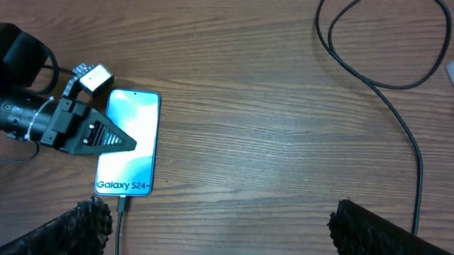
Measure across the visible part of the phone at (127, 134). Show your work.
Real size ≈ 16.0 cm
Opposite edges: (122, 195), (132, 89)
Size in pixels = √((132 - 122)² + (195 - 89)²) = 106 px
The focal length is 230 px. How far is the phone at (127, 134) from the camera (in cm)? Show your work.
Depth = focal length × real size / size in pixels = 230 × 16.0 / 106 = 34.7 cm
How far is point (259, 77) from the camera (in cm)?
36.2
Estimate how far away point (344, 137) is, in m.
0.33
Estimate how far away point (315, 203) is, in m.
0.31
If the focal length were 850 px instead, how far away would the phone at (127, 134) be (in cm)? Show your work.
Depth = focal length × real size / size in pixels = 850 × 16.0 / 106 = 128.3 cm
